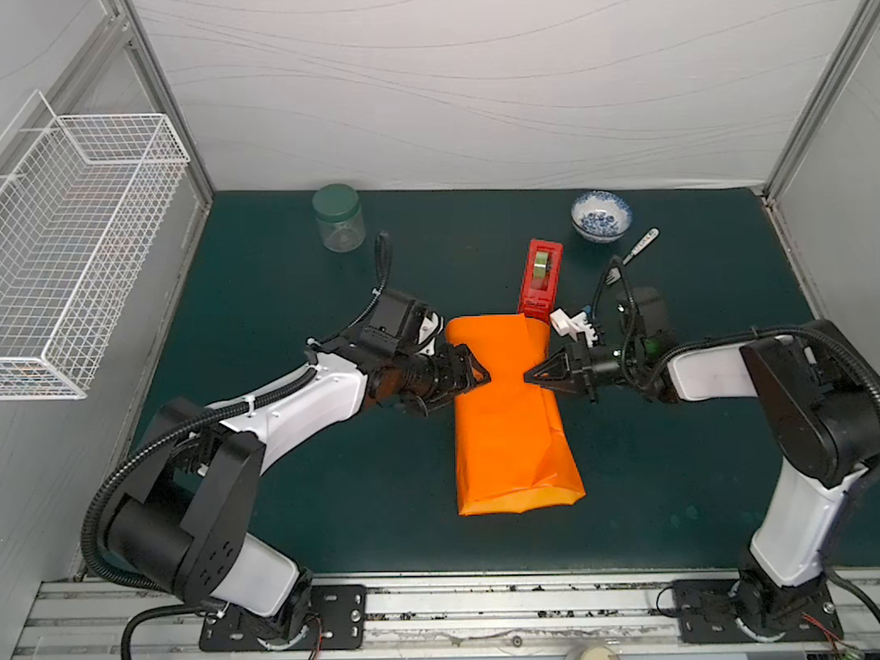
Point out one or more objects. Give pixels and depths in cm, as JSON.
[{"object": "blue white ceramic bowl", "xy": [600, 219], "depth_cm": 118.6}, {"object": "white wire basket", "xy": [26, 285], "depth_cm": 69.9}, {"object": "silver fork", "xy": [612, 276], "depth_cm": 111.5}, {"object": "green lid glass jar", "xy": [337, 210], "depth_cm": 107.8}]
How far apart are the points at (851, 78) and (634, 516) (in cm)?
83.1
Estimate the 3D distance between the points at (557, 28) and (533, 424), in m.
0.637
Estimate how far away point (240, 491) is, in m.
0.444
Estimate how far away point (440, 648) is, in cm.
73.5
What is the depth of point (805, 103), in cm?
112.7
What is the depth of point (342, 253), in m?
1.152
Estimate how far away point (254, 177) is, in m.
1.234
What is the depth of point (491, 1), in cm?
95.3
